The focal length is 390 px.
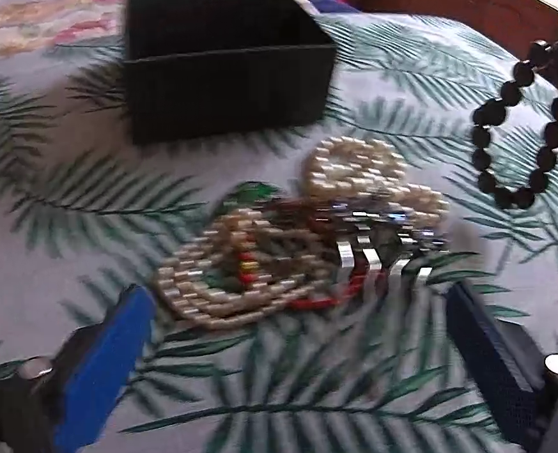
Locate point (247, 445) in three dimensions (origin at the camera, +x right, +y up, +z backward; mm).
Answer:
(-12, -80, -127)

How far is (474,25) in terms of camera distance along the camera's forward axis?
123.5 cm

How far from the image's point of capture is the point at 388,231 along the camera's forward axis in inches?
7.04

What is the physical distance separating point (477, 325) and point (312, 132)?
18.2 centimetres

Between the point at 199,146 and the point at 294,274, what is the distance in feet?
0.33

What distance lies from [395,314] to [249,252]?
0.07 metres

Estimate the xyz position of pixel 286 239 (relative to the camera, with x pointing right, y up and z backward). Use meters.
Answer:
(0.004, -0.006, -0.188)

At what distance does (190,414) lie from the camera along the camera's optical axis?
0.13m

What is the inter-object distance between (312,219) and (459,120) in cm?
16.8

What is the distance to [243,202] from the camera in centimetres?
19.9

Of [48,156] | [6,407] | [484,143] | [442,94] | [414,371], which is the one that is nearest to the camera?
[6,407]

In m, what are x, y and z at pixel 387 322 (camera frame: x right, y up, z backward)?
(0.047, -0.043, -0.165)

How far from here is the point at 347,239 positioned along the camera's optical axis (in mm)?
175

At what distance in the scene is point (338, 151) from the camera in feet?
0.76

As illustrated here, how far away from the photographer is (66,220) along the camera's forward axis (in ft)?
0.60

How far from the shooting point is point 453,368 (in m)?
0.15

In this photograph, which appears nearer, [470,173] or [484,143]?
[484,143]

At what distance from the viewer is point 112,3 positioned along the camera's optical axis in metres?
1.08

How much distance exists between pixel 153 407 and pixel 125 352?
56 mm

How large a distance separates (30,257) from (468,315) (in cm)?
18.4

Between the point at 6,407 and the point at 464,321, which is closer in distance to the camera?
the point at 6,407

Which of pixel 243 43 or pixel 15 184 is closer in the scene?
pixel 15 184

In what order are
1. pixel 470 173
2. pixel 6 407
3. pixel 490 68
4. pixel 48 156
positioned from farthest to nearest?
pixel 490 68
pixel 470 173
pixel 48 156
pixel 6 407
